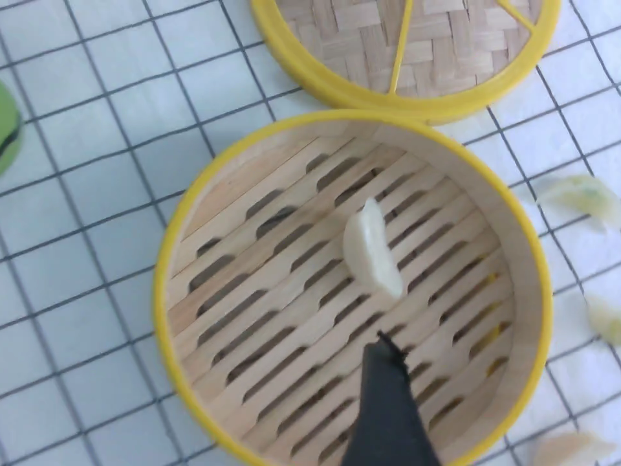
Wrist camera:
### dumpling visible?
yes

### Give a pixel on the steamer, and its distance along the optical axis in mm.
(162,292), 303 mm

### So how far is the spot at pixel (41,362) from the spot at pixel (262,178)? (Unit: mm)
approx. 181 mm

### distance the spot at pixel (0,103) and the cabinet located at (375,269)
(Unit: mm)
no cabinet visible

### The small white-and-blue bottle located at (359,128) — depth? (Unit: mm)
no small white-and-blue bottle in this image

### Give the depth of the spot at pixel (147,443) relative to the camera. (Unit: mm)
approx. 362 mm

